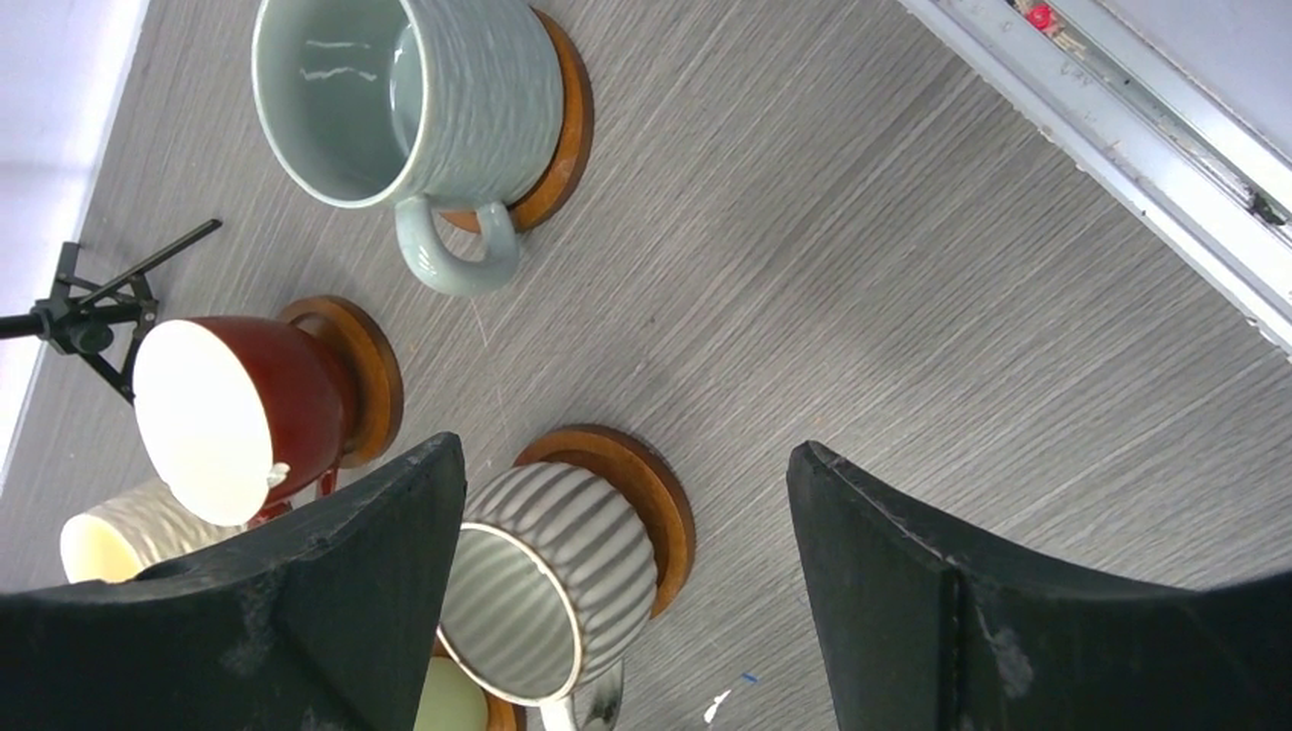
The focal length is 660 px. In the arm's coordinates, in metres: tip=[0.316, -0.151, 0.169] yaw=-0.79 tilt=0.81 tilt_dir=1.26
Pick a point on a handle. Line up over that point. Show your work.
Handle: pixel (459, 277)
Going straight down, the gripper lands at: (788, 357)
Offset right in the image ≈ -0.115 m
Offset up in the image ≈ 0.036 m
Image right, in the arm's axes = (cos(yaw), sin(yaw)) = (cos(-0.79), sin(-0.79)) = (0.704, -0.710)
Image up, in the arm's axes = (-sin(yaw), cos(yaw)) = (0.710, 0.704)
Move = offset right * image right + offset up * image up = -0.115 * (0.704, -0.710) + 0.036 * (0.710, 0.704) = (-0.055, 0.107) m
Goal = tip + move = (0.316, -0.151) + (-0.055, 0.107) = (0.261, -0.044) m
Length of the move = sqrt((-0.055)^2 + 0.107^2) = 0.120 m
Lined up already (within 0.02 m)? 0.120 >= 0.02, so no
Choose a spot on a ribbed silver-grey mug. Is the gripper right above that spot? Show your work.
Ribbed silver-grey mug: pixel (535, 654)
Going straight down, the gripper lands at: (788, 357)
Offset right in the image ≈ -0.103 m
Offset up in the image ≈ -0.143 m
Image right, in the arm's axes = (cos(yaw), sin(yaw)) = (cos(-0.79), sin(-0.79)) = (0.704, -0.710)
Image up, in the arm's axes = (-sin(yaw), cos(yaw)) = (0.710, 0.704)
Move = offset right * image right + offset up * image up = -0.103 * (0.704, -0.710) + (-0.143) * (0.710, 0.704) = (-0.174, -0.028) m
Goal = tip + move = (0.316, -0.151) + (-0.174, -0.028) = (0.142, -0.179) m
Length of the move = sqrt((-0.174)^2 + (-0.028)^2) = 0.176 m
Lined up (within 0.02 m)? 0.176 >= 0.02, so no
